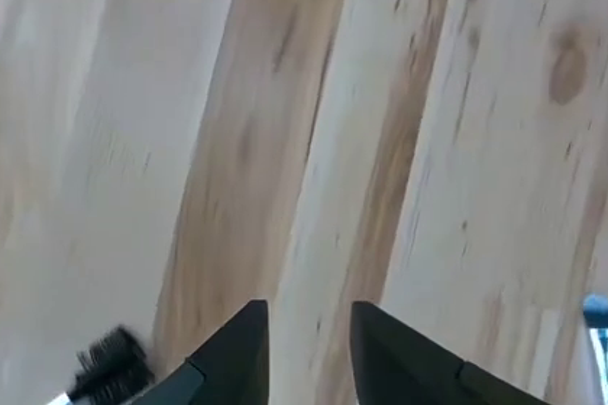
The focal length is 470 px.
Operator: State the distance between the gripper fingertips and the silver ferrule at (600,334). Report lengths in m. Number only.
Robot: 0.18
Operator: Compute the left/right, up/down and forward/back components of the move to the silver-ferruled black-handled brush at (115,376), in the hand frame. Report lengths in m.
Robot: 0.07 left; 0.05 down; 0.05 forward
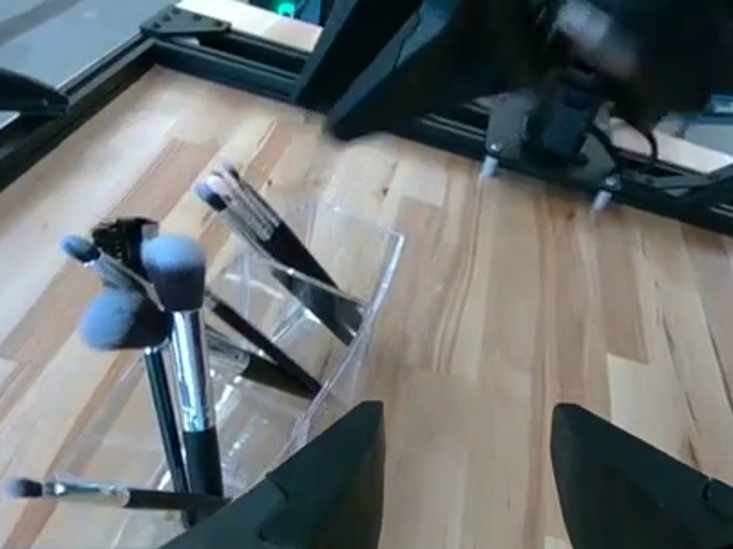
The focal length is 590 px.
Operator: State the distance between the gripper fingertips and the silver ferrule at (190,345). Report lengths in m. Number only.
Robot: 0.13
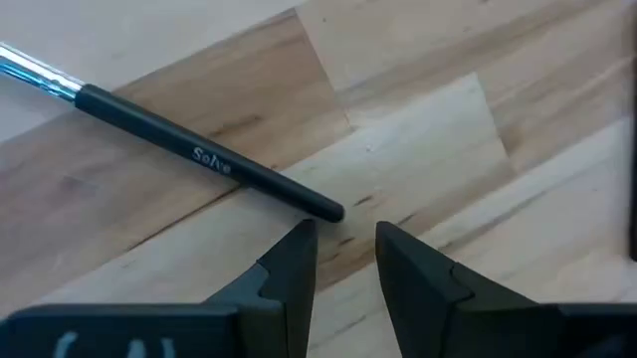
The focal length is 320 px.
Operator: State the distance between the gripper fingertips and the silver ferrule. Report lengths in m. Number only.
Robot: 0.11
